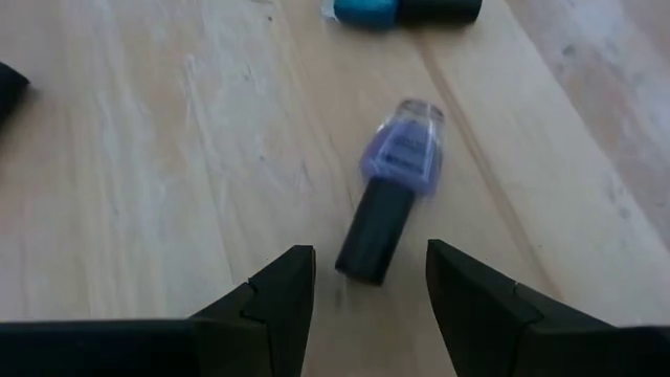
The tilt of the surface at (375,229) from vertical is 74 deg.
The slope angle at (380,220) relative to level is 17 deg.
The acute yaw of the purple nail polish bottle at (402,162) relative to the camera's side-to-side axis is 62 deg.
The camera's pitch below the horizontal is 70 deg.
